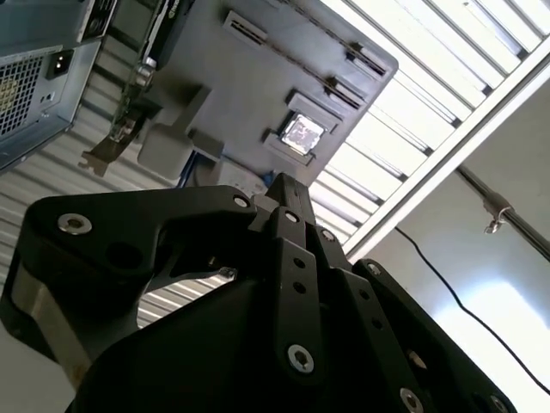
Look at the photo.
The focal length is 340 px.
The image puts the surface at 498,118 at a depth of 35 centimeters.
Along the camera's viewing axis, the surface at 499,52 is 32 centimeters out.
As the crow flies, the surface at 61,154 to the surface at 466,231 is 135 centimeters.
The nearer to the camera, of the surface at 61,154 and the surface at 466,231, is the surface at 61,154.
